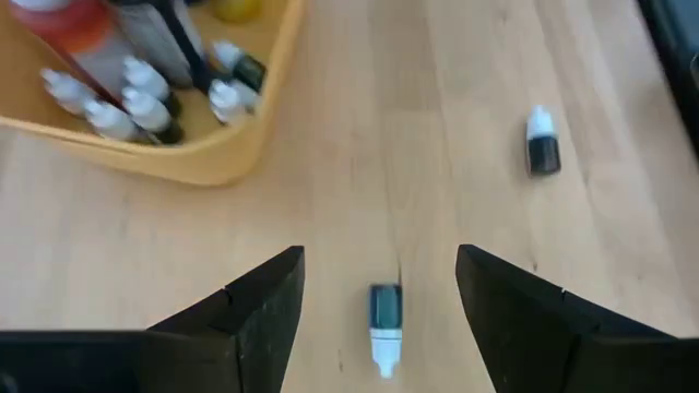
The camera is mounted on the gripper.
lateral correction for the white-capped bottle at 71,93	Left by 16.6 cm.
Aim at the white-capped bottle at 71,93 image vertical direction	Up.
the white-capped bottle at 71,93 forward offset from the fingertips along the gripper's axis	10.5 cm.
